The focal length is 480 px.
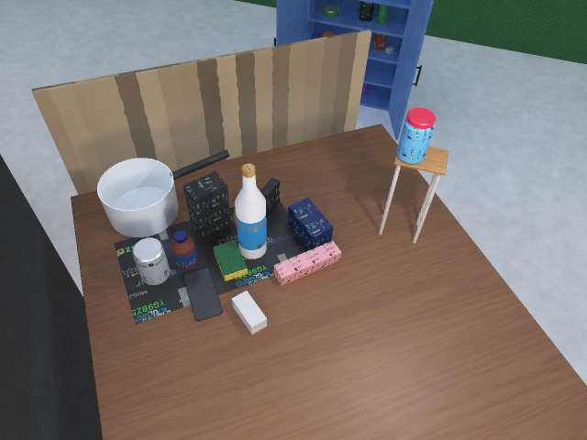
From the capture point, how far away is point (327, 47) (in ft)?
5.189

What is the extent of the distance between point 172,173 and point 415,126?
664 mm

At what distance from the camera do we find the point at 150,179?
4.664 feet

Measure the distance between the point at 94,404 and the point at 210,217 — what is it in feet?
2.406

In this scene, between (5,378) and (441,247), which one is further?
(441,247)

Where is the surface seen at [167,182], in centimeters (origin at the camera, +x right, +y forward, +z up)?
(-36.8, 140.2, 10.8)

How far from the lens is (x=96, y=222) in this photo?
135.7 centimetres

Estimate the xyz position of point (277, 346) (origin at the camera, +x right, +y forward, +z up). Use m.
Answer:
(-0.038, 1.134, -0.297)

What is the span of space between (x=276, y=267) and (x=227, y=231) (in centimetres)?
20.5

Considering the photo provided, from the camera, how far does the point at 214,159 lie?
134.3cm

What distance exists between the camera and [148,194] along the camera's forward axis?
56.06 inches

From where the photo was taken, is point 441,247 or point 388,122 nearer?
point 441,247

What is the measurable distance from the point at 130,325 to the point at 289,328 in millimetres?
381

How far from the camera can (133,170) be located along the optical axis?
138.9 cm

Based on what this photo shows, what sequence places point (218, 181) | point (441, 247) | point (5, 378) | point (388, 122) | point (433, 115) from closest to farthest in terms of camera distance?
point (5, 378) < point (433, 115) < point (218, 181) < point (441, 247) < point (388, 122)

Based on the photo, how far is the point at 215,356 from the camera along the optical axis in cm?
111.3

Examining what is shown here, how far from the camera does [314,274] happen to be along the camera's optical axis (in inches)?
49.89
